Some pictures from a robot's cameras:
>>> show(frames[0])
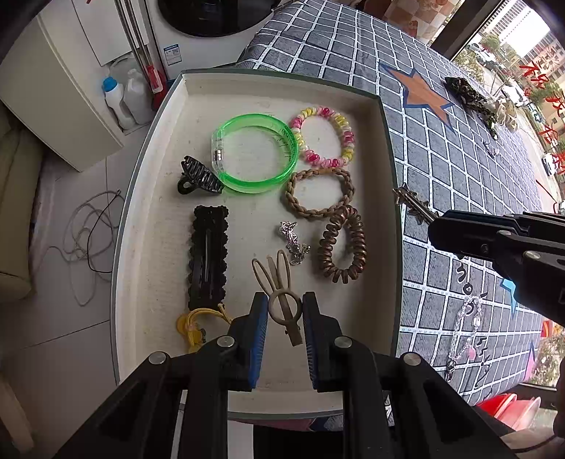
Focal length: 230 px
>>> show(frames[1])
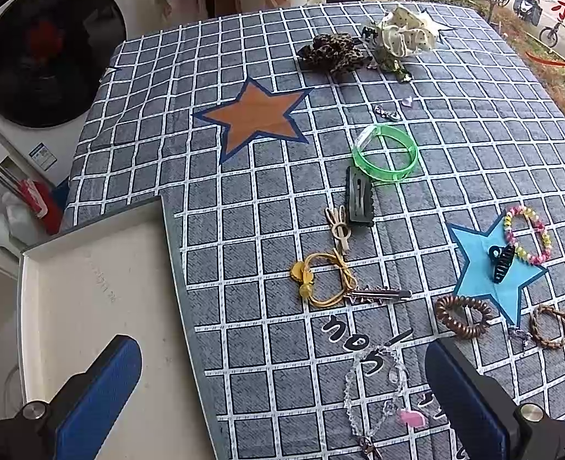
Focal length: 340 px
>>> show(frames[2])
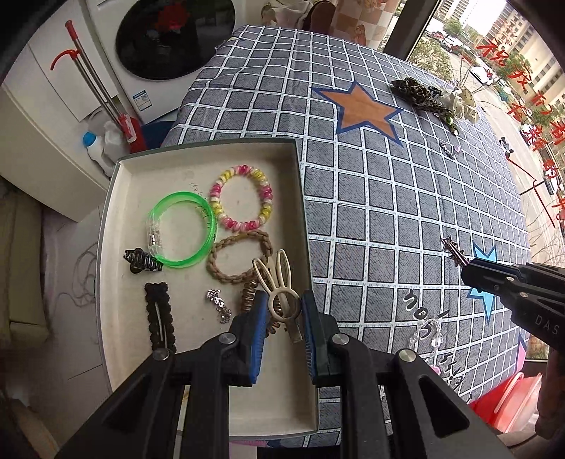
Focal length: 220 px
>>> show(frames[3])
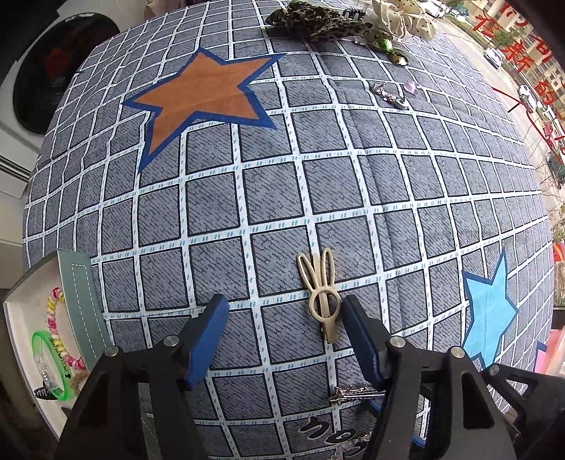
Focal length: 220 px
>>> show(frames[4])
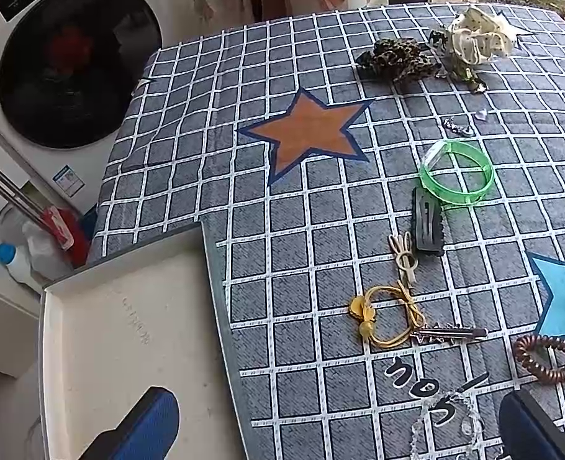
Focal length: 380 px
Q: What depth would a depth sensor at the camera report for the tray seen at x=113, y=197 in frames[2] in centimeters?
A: around 18.8 centimeters
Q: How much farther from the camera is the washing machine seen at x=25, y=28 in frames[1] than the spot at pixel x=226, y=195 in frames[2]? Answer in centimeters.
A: 41.8 centimeters
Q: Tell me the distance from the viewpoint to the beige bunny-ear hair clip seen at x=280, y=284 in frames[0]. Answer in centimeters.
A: around 12.9 centimeters
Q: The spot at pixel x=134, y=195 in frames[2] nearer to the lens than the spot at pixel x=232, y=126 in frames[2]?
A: yes
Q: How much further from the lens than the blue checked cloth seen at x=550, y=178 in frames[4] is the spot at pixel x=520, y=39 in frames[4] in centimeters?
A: around 14.1 centimeters
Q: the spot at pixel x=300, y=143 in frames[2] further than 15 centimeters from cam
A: yes
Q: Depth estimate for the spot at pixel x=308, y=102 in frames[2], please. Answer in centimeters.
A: around 27.4 centimeters
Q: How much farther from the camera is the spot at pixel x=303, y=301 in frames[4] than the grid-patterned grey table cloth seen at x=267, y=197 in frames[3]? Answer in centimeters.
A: 19.5 centimeters
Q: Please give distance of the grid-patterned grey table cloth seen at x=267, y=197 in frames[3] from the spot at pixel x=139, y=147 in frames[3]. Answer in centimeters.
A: around 12.0 centimeters
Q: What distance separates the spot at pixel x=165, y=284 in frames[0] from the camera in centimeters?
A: around 16.1 centimeters
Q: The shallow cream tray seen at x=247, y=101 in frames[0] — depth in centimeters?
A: around 20.9 centimeters
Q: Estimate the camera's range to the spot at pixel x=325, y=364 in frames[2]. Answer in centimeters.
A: around 7.1 centimeters
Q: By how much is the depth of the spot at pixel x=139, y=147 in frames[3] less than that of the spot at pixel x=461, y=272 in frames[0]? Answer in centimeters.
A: 6.5 centimeters
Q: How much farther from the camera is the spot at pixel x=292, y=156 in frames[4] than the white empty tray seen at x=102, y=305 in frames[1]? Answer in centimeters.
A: 9.5 centimeters
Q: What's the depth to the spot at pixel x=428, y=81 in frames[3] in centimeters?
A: around 16.6 centimeters
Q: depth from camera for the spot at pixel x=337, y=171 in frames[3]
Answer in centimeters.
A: around 13.8 centimeters
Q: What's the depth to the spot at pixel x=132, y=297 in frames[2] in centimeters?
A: around 18.7 centimeters
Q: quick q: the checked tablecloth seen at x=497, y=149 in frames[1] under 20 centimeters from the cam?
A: no
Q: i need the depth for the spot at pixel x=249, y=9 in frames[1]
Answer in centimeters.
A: around 72.6 centimeters
